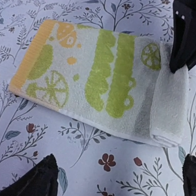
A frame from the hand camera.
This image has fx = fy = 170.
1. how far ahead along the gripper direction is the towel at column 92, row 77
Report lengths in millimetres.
109 mm.
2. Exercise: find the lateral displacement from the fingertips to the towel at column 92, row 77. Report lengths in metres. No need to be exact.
0.03 m to the left.
